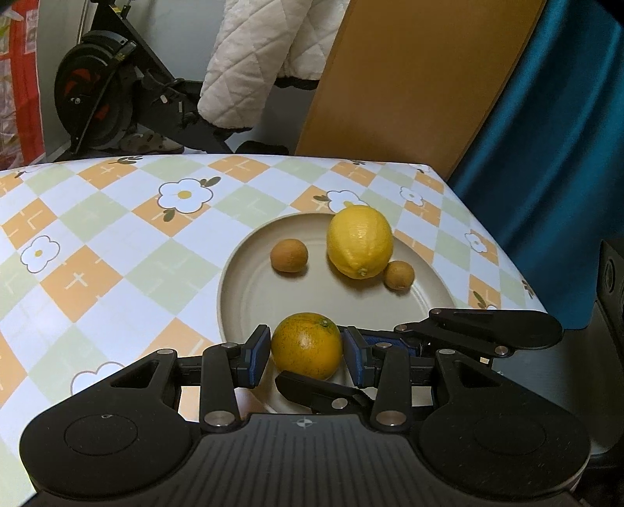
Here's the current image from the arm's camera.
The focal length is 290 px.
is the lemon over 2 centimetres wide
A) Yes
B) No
A
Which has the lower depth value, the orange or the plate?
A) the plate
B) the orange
B
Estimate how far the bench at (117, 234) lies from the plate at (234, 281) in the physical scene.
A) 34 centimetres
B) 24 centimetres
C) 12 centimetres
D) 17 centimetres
C
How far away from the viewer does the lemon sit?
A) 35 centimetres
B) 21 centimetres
B
